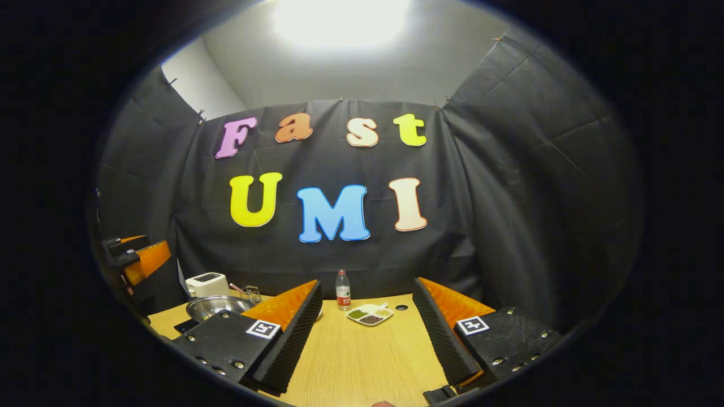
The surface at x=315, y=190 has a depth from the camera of 0.899 m.
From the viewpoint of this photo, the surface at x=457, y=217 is 0.835 m away.
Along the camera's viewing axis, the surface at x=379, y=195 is 0.916 m out.
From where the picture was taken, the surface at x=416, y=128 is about 1.021 m away.
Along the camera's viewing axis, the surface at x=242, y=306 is 0.441 m out.
